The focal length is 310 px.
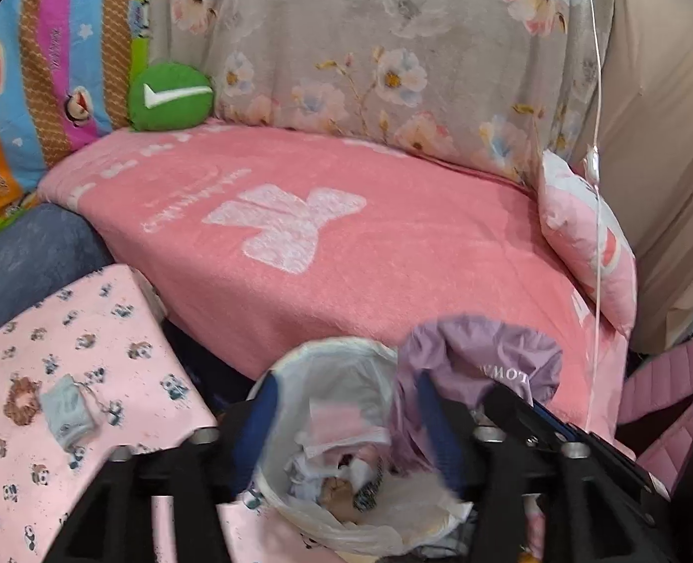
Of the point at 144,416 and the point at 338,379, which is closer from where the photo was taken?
the point at 144,416

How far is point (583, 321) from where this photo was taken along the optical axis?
498 millimetres

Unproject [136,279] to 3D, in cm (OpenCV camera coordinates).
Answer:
(-34.8, -0.8, 42.1)

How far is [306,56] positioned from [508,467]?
100.5cm

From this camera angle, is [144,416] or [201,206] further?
[201,206]

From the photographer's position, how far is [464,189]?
27.45 inches

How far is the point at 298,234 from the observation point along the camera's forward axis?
0.464 m

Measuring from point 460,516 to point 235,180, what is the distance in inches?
26.19

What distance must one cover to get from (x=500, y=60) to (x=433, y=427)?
0.862 meters

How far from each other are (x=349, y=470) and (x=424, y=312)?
9.86 inches

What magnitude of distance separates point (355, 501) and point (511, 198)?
0.777 m

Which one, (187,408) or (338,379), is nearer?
(187,408)

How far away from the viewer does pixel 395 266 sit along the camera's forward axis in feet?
1.444

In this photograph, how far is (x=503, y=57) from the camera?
55.3cm

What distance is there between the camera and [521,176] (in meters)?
0.752

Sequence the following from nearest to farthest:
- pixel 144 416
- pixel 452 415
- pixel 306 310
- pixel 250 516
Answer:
pixel 452 415 → pixel 250 516 → pixel 144 416 → pixel 306 310

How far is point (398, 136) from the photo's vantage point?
0.832 metres

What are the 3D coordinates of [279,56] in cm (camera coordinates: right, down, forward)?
(-20.8, -70.9, 75.6)

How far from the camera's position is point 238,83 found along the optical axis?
0.855 m

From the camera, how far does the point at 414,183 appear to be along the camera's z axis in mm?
676

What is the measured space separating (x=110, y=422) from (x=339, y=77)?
3.106 feet

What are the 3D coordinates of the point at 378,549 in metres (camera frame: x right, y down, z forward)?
(0.027, 0.222, 0.180)

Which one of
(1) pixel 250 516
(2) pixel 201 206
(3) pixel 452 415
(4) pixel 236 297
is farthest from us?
(2) pixel 201 206
